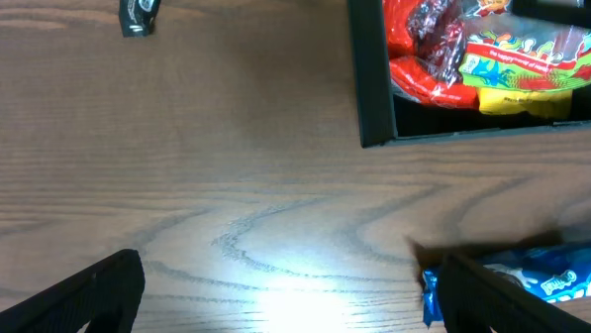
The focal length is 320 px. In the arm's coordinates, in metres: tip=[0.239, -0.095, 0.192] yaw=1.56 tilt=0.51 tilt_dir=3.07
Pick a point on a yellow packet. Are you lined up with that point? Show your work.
Yellow packet: at (545, 104)
Going straight down, the gripper lands at: (278, 204)
Error right in the image ≈ 0.235 m
Error up in the image ≈ 0.092 m
Image right, in the arm's axes = (cos(yaw), sin(yaw)) = (cos(1.56), sin(1.56)) = (0.011, 1.000)
Image up, in the arm's axes = (-sin(yaw), cos(yaw)) = (-1.000, 0.011)
Move = error right × image right + error up × image up = 0.235 × (0.011, 1.000) + 0.092 × (-1.000, 0.011) = (-0.089, 0.236) m
Target = tip + move = (0.239, -0.095) + (-0.089, 0.236) = (0.150, 0.141) m
Distance to move = √((-0.089)² + 0.236²) = 0.252 m
Lined up (within 0.02 m)? 0.252 ≥ 0.02, so no
